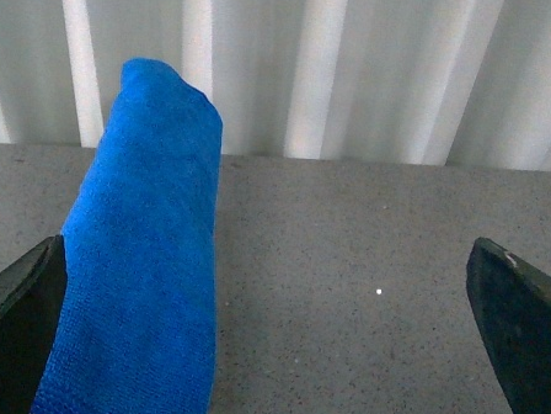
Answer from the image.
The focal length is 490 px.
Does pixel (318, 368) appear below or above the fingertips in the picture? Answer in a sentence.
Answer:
In the picture, pixel (318, 368) is below the fingertips.
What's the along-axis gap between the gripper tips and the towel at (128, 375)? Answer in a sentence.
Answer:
Depth-wise, along the approach, the towel at (128, 375) lies in front of the fingers by 7.5 centimeters.
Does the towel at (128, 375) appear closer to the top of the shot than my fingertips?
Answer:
No.
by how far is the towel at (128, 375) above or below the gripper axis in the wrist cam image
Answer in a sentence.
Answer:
The tool-frame vertical offset from the gripper line to the towel at (128, 375) comes out to 14.3 centimeters down.
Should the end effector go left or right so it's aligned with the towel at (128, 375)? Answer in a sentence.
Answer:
To grasp the towel at (128, 375), the jaws have to slide left.
